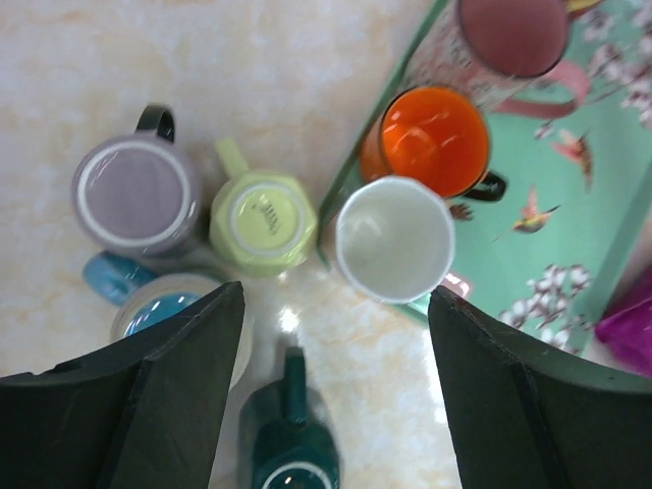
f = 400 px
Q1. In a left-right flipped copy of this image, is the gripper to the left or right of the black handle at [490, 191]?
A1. right

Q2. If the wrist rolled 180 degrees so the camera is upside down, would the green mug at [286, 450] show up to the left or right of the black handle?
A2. right

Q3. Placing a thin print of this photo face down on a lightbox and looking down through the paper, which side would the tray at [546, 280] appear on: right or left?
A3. left

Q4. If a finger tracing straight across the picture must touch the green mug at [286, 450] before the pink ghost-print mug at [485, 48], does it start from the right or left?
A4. left

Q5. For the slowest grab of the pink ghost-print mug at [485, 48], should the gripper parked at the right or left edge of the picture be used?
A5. left

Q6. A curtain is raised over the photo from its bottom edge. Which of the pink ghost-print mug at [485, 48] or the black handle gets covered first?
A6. the black handle

